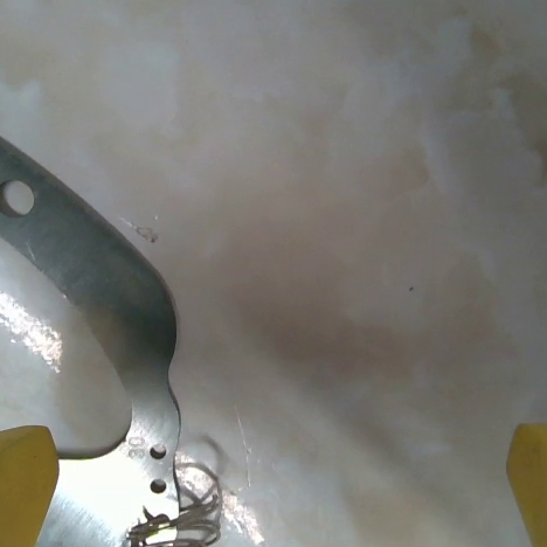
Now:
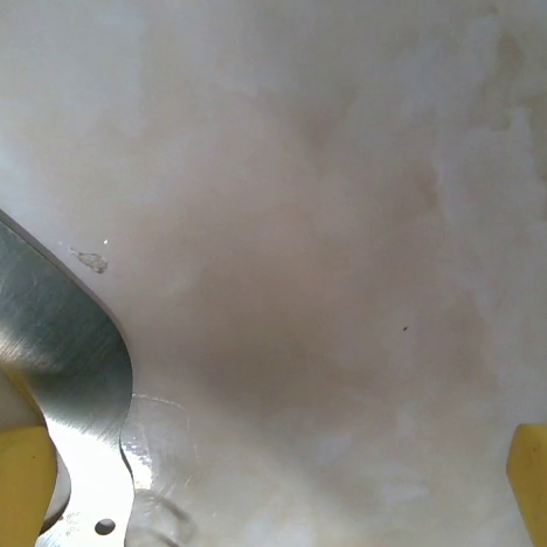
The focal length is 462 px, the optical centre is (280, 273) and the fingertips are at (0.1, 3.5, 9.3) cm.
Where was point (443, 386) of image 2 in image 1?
[455, 345]
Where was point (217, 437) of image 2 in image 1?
[249, 381]
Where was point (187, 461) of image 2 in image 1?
[225, 400]
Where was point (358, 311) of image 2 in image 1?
[365, 272]
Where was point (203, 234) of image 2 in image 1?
[229, 209]
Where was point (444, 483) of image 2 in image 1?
[467, 440]
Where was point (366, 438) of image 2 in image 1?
[385, 390]
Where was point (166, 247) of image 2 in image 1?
[201, 220]
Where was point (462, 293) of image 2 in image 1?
[465, 257]
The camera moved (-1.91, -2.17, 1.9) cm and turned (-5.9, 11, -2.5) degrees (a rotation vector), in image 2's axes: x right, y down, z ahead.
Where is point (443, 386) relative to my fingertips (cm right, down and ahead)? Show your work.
In image 1: (455, 345)
Lens distortion: small
Corrected for the turn = (455, 345) rotated by (5.9, -11, 2.5) degrees = (356, 300)
Disparity in x = 356 - 443 = -87 px
Pixels from centre = 356 - 280 = 76 px
Depth = (focal length × move right - pixels from centre × move ahead) / disparity = (462 × (-1.91) - 76 × 1.9) / (-87) = (-882.42 - 144.4) / (-87) = -1026.82 / (-87) = 11.8 cm
Right of the camera = (x - centre x) × depth / focal length = (443 - 280) × 11.8 / 462 = 4.2 cm
Down from the camera = (y - centre y) × depth / focal length = (386 - 273) × 11.8 / 462 = 2.9 cm
From the fingertips = (right, down, depth) - fingertips = (4.2, 2.9, 11.8) - (0.1, 3.5, 9.3) = (4.1, -0.6, 2.5) cm
If I closed now, would that point be between the fingertips? no
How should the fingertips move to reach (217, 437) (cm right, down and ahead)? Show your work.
In image 1: (249, 381)
Lens distortion: small
Corrected for the turn = (249, 381) rotated by (5.9, -11, 2.5) degrees = (155, 331)
Disparity in y = 331 - 437 = -106 px
Pixels from centre = 331 - 273 = 58 px
Depth = (focal length × move down - pixels from centre × move ahead) / disparity = (462 × (-2.17) - 58 × 1.9) / (-106) = (-1002.54 - 110.2) / (-106) = -1112.74 / (-106) = 10.5 cm
Right of the camera = (x - centre x) × depth / focal length = (217 - 280) × 10.5 / 462 = -1.4 cm
Down from the camera = (y - centre y) × depth / focal length = (437 - 273) × 10.5 / 462 = 3.7 cm
From the fingertips = (right, down, depth) - fingertips = (-1.4, 3.7, 10.5) - (0.1, 3.5, 9.3) = (-1.5, 0.2, 1.2) cm
If I closed now, would that point be between the fingertips? maybe
